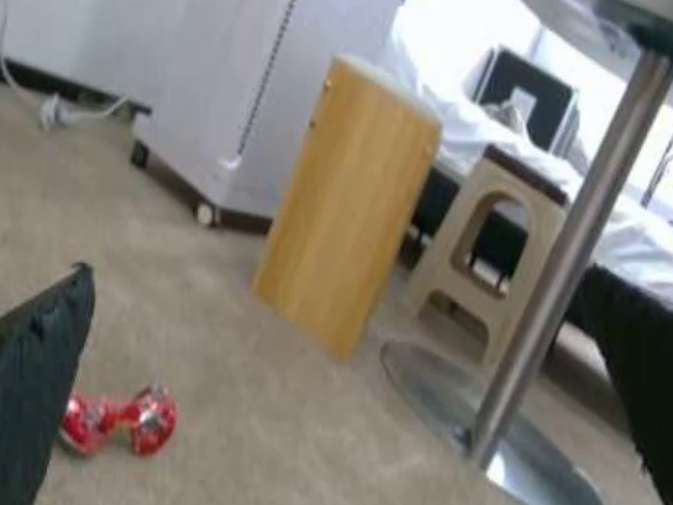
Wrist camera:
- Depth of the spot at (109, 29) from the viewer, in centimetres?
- 173.7 cm.
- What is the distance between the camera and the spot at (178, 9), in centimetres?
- 194.0 cm.
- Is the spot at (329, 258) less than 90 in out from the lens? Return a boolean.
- True
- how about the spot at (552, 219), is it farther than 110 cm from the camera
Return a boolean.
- True
